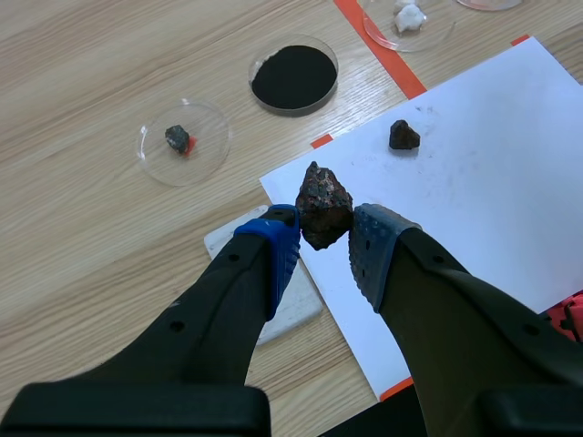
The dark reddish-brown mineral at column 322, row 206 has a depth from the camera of 14 centimetres.
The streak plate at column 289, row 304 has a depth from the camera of 28 centimetres.
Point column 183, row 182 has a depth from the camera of 33 centimetres.
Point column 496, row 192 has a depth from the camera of 29 centimetres.
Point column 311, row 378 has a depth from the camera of 27 centimetres.
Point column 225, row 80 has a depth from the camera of 36 centimetres.
